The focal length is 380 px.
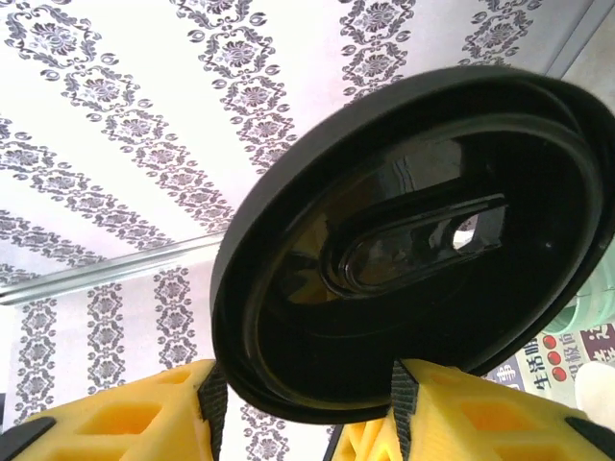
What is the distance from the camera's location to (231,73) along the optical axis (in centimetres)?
37.4

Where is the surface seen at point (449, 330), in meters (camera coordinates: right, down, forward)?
(0.041, 0.028, 0.109)

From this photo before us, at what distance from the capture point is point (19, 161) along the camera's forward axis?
432 mm

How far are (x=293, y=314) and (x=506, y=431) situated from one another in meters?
0.051

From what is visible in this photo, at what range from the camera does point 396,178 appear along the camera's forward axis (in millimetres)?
81

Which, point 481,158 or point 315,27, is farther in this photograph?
point 315,27

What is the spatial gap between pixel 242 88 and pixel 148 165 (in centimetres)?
17.6

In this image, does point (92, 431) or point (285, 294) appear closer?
point (92, 431)

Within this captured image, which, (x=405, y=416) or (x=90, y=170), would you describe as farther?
(x=90, y=170)

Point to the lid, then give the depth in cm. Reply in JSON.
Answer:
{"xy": [413, 240], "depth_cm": 9.4}

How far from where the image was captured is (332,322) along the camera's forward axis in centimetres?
10.1

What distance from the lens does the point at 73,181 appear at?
488mm

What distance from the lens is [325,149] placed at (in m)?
0.058

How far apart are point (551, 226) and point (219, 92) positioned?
14.58 inches

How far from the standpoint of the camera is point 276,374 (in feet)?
0.278

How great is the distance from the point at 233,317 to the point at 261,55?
1.132 feet

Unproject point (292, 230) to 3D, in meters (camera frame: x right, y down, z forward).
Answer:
(-0.003, -0.001, 0.066)

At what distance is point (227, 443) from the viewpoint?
0.605 metres
